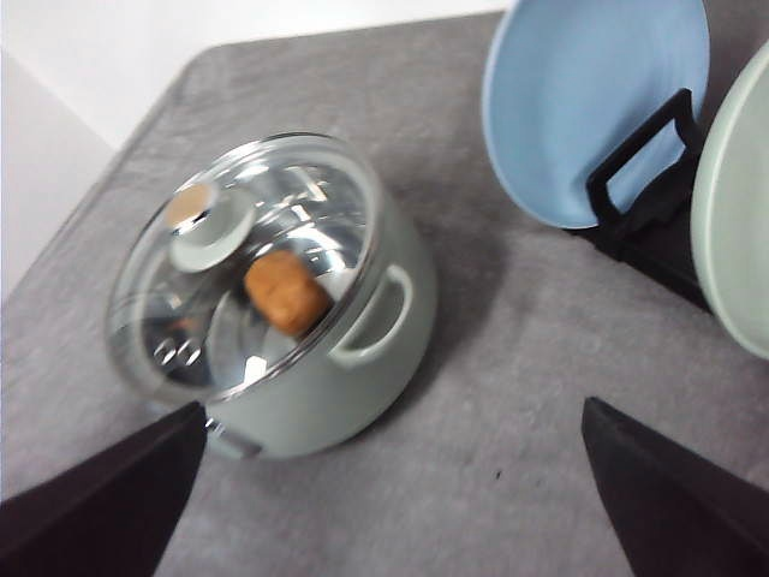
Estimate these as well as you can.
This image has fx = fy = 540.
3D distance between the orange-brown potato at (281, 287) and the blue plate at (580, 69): 281 mm
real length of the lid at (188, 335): 236 mm
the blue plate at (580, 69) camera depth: 405 mm
